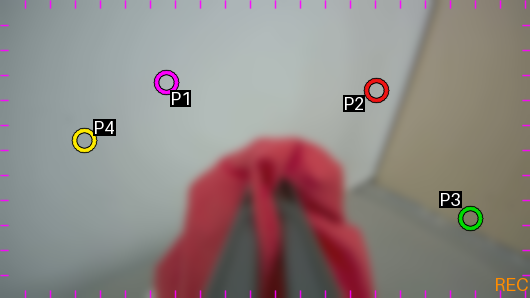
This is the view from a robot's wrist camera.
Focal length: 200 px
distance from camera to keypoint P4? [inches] 12.9 inches
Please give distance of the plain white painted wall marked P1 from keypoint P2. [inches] 35.5 inches
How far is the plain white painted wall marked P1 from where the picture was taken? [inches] 14.8 inches
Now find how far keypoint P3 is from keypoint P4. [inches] 67.2 inches
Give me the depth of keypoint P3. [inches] 42.8 inches
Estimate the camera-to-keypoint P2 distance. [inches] 36.5 inches
